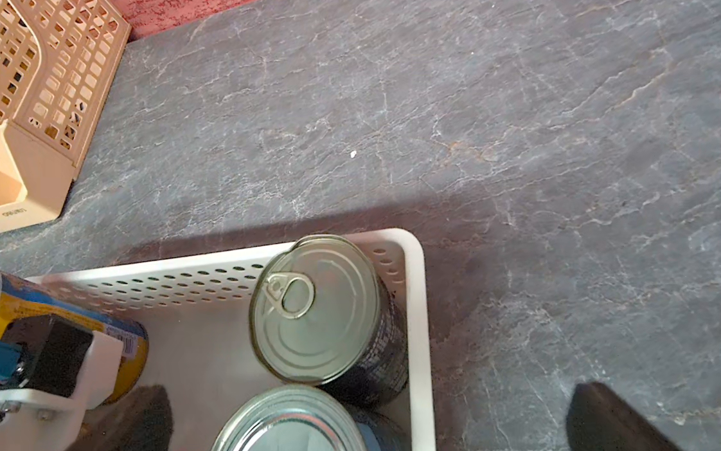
Which is nearer to the camera, would you say: pixel x=141, y=74 or pixel x=668, y=23?
Answer:
pixel x=668, y=23
Tell me if pixel x=12, y=424 is nearer to the camera than 10 cm.
Answer:
no
So how far is pixel x=641, y=73 from pixel x=12, y=424? Measure in cm.
Answer:
48.3
